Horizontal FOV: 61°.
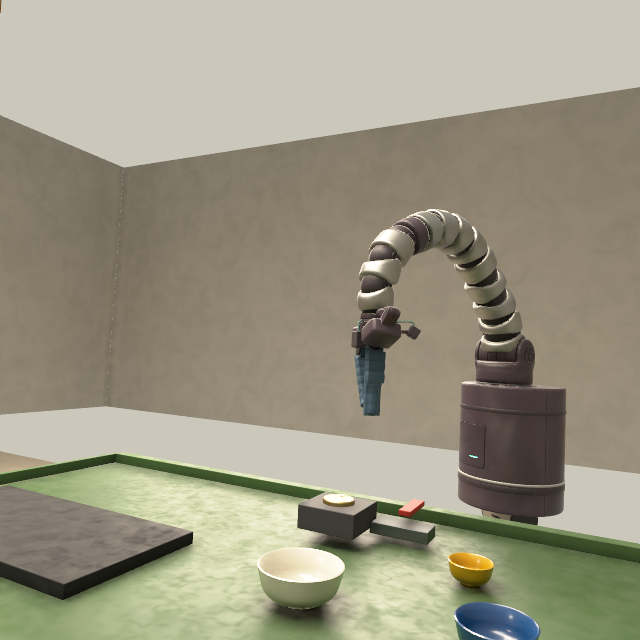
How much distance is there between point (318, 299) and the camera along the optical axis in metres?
8.647

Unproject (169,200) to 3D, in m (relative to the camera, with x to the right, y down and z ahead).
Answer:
(-2.868, -2.277, 10.276)

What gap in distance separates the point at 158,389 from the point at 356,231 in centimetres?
474.3

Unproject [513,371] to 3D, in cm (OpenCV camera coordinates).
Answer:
(54.0, 14.4, 150.5)

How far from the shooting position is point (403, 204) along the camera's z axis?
811.5 centimetres

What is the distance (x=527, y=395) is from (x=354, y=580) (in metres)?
0.744

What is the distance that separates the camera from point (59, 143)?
9.606 meters

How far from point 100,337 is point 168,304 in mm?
1608

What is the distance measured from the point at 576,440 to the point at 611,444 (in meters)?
0.389

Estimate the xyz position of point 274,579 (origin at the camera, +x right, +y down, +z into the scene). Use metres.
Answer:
(-0.068, 0.386, 0.802)

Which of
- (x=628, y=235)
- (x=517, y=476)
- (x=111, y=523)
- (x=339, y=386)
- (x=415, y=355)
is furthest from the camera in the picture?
(x=339, y=386)

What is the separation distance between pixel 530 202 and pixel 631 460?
3.500 m

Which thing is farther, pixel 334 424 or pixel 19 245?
pixel 19 245

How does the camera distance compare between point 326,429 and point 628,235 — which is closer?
point 628,235

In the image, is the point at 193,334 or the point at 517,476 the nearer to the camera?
the point at 517,476

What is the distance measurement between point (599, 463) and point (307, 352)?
4.350 metres

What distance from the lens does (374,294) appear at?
1156 mm

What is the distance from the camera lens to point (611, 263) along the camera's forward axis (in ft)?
22.272

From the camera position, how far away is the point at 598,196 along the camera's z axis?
6916 mm

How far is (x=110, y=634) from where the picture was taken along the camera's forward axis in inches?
28.94

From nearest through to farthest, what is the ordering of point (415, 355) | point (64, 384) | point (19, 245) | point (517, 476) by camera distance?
point (517, 476)
point (415, 355)
point (19, 245)
point (64, 384)

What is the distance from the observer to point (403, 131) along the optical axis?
8208 mm

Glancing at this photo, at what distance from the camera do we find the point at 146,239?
10.470 m
